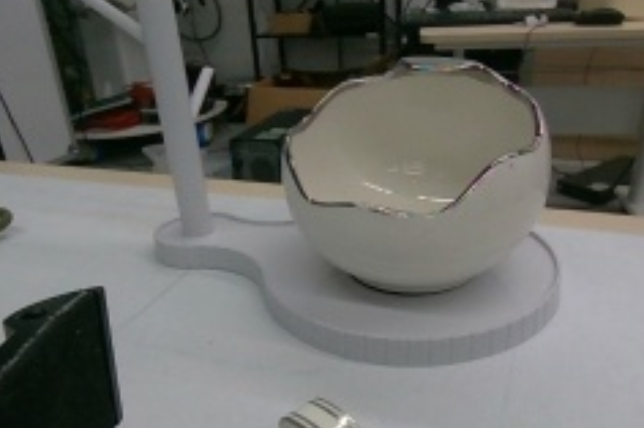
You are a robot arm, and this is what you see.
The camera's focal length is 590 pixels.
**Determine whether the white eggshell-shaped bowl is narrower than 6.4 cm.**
No.

